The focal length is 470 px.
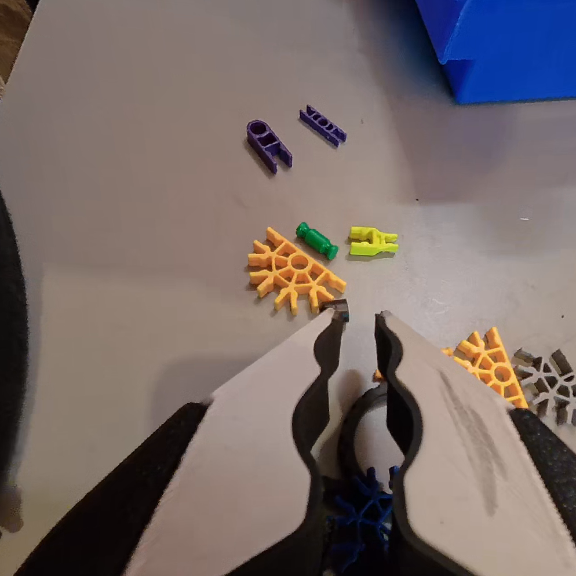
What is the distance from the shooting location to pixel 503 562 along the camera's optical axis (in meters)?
0.056

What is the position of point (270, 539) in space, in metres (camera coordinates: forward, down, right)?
(0.065, 0.037, -0.002)

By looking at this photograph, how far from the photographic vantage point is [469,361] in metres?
0.165

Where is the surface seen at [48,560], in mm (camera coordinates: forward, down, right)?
(67, 39, -33)

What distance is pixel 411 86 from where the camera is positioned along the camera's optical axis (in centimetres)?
23.8

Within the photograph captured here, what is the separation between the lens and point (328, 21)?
0.257m

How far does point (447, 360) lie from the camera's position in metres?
0.105

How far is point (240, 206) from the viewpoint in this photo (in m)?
0.201

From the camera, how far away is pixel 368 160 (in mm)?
214

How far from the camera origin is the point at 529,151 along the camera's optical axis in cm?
21.9

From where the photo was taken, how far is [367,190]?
206mm

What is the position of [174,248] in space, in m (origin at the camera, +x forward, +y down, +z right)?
(0.191, -0.013, -0.040)
